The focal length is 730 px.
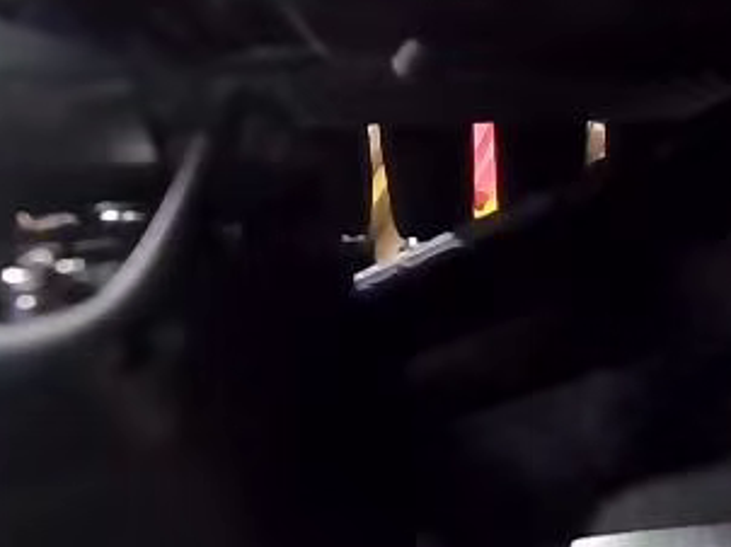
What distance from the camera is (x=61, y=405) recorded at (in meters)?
0.05

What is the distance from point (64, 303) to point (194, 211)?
0.01 metres

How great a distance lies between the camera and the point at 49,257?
0.06m

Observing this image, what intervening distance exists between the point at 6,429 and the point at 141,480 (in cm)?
1.0

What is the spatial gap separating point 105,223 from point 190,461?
2.0 cm

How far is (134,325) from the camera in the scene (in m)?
0.05

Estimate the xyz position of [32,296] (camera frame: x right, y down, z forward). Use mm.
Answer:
(-23, 2, 54)

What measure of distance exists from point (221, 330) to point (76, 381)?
0.037ft

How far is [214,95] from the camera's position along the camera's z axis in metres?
0.06

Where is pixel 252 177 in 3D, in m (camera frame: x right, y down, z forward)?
(-0.009, -0.008, 0.063)

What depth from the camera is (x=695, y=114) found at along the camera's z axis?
0.07 metres

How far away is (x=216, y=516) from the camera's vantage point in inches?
2.44

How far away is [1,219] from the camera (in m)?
0.06

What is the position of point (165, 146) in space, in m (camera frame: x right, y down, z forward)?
(-0.016, -0.010, 0.060)

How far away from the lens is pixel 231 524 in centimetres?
6.3

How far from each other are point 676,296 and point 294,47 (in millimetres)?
47

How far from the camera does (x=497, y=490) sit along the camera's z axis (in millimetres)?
89

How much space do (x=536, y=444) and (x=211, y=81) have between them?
55mm
